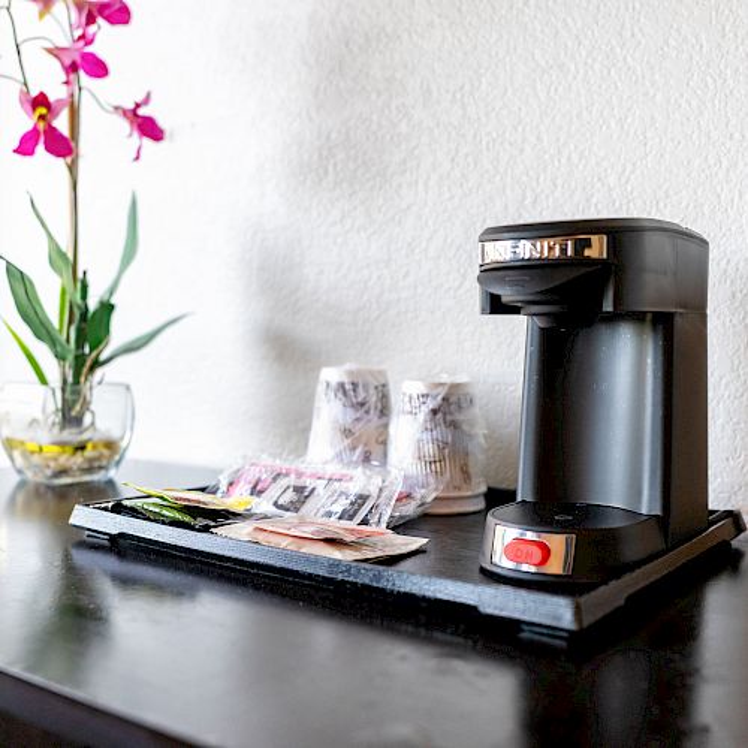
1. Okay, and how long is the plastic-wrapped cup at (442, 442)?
10.1 cm
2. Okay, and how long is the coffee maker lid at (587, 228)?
12.7 cm
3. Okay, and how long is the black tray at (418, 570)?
39.5 cm
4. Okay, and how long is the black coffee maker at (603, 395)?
22.5 cm
